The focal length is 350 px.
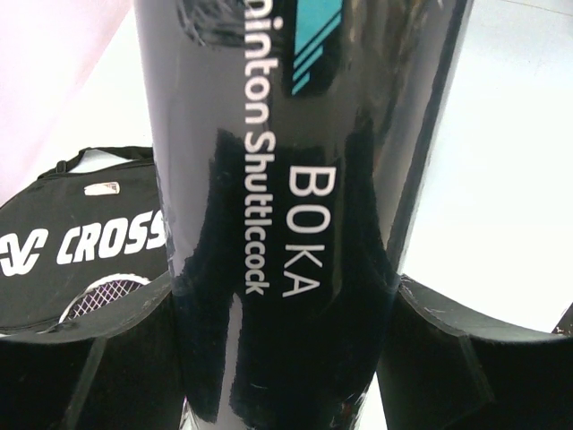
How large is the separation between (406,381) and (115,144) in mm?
525

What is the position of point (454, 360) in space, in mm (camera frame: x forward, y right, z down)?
(68, 32, 28)

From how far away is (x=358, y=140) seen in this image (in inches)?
2.64

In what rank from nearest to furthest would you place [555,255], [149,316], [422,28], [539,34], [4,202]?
[422,28], [149,316], [555,255], [539,34], [4,202]

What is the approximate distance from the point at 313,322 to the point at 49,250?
55.4 centimetres

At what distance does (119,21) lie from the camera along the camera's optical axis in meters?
0.585

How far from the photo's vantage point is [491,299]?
26.4cm

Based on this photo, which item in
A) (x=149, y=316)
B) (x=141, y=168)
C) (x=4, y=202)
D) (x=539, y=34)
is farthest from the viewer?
(x=4, y=202)

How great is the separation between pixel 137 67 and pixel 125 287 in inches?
13.32

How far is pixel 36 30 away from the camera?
517mm

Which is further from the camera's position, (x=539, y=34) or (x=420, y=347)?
(x=539, y=34)

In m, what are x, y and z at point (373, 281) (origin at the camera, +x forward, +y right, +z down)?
(0.085, 0.021, 0.016)

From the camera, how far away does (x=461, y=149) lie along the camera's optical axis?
0.296 meters

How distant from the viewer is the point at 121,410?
7.1 cm

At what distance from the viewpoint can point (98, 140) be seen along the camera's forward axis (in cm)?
52.9

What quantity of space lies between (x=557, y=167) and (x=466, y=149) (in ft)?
0.216

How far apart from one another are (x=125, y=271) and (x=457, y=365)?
0.434 metres

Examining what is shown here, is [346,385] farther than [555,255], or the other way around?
[555,255]

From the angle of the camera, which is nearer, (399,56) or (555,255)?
(399,56)

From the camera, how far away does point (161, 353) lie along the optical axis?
9.0 cm

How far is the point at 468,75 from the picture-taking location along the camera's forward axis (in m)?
0.307

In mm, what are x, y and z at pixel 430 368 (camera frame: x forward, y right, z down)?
(79, 32, 34)
